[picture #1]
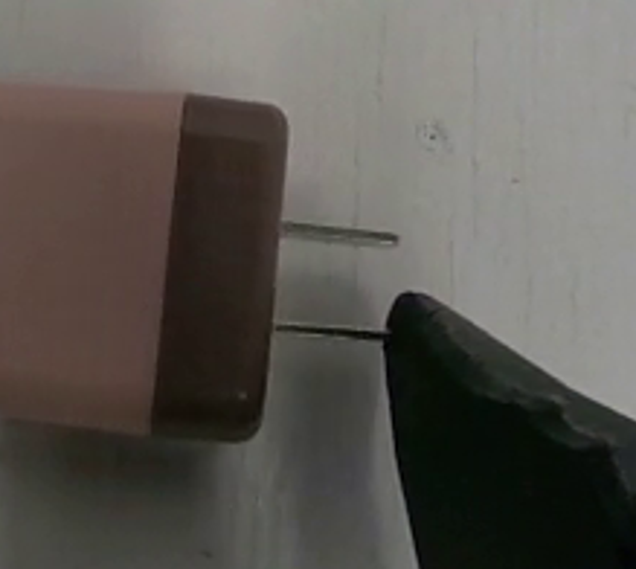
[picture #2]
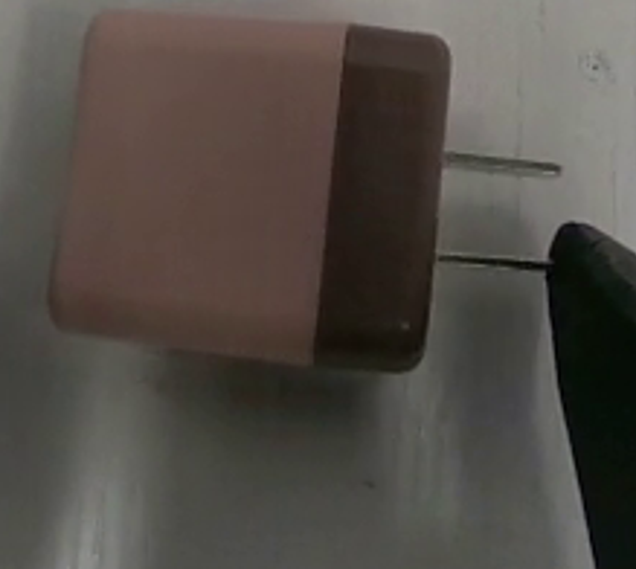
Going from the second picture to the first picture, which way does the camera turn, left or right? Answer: right
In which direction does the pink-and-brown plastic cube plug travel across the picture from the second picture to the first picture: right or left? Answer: left
